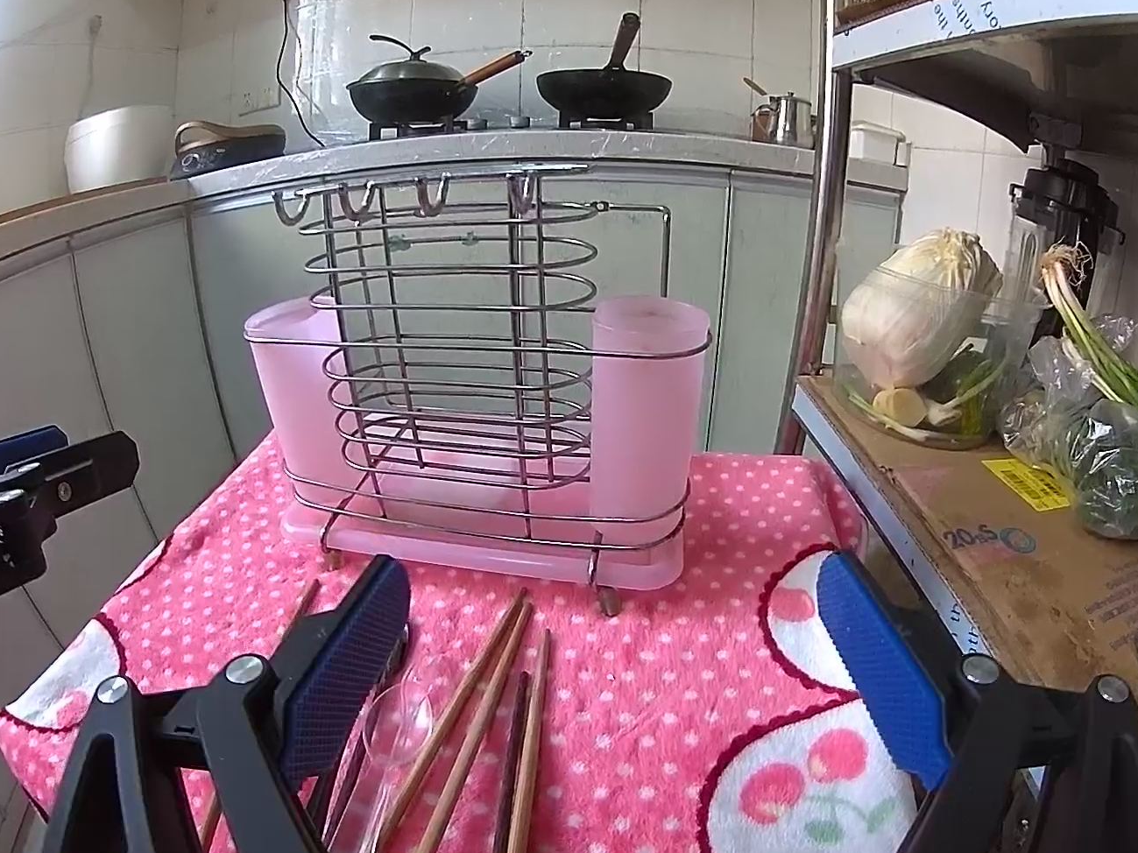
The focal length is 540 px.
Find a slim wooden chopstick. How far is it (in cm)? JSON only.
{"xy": [482, 715], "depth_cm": 23.0}
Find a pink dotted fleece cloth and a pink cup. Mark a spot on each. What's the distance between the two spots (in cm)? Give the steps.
Pink dotted fleece cloth: pixel (721, 810), depth ~ 18.9 cm
Pink cup: pixel (647, 399), depth ~ 25.8 cm
Gap in the image plane ~ 18.7 cm
Depth gap = 25.8 - 18.9 = 6.9 cm
Distance = sqrt(gap in the image plane**2 + depth gap**2) = sqrt(18.7**2 + 6.9**2) = 19.9 cm
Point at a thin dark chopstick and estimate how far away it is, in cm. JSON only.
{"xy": [521, 692], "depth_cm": 24.8}
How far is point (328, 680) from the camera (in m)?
0.072
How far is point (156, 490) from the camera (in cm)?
83.3
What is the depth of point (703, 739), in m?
0.223
